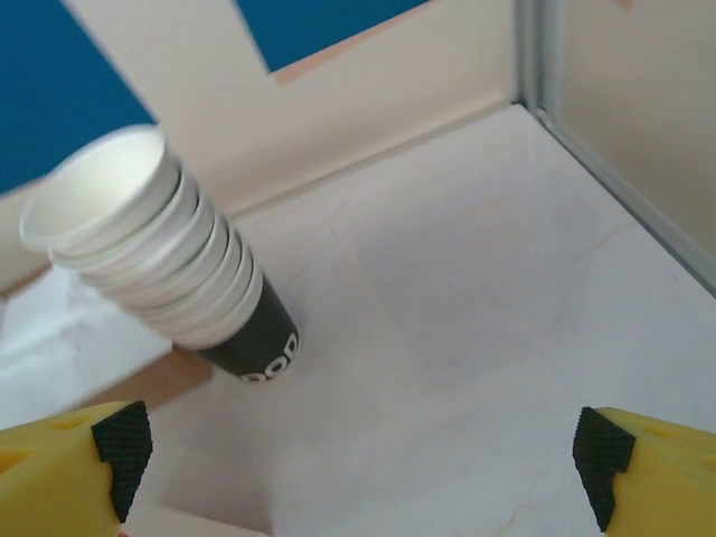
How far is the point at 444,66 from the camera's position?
47.9 centimetres

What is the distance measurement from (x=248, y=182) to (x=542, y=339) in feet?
1.202

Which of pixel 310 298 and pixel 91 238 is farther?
pixel 310 298

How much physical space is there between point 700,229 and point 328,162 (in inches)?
14.65

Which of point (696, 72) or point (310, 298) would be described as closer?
point (696, 72)

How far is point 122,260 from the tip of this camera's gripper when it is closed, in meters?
0.183

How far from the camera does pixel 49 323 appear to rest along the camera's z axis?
0.437 metres

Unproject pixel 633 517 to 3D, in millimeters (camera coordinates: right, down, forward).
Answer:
(48, 43, 76)

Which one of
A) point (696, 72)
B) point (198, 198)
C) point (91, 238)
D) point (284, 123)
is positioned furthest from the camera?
point (284, 123)

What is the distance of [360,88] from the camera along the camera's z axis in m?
0.474

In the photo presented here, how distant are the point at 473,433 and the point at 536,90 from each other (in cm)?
38.6

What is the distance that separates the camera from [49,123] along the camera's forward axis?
0.422 meters

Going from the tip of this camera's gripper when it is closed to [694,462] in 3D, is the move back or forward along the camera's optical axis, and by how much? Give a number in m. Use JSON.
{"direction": "back", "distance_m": 0.026}

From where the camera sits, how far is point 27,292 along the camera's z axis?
47.7 cm

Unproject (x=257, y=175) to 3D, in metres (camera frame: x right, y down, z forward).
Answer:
(-0.116, -0.110, 0.519)

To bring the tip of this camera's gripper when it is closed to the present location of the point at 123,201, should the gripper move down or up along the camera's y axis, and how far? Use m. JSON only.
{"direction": "up", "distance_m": 0.065}

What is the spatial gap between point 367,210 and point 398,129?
5.01 inches

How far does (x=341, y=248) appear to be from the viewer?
17.29 inches

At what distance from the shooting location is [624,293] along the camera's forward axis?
322 mm

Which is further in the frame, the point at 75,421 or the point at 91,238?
the point at 91,238

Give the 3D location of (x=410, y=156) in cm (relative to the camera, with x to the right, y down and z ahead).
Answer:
(6.1, -12.6, 49.2)

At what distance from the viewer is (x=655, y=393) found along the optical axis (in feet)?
0.909

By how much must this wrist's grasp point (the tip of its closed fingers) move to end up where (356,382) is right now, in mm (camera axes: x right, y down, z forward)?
(-1, 56, 253)

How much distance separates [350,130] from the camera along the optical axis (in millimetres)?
507

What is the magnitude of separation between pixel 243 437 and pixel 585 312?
279 millimetres

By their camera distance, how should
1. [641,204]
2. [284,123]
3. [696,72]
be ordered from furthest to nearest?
[284,123]
[641,204]
[696,72]
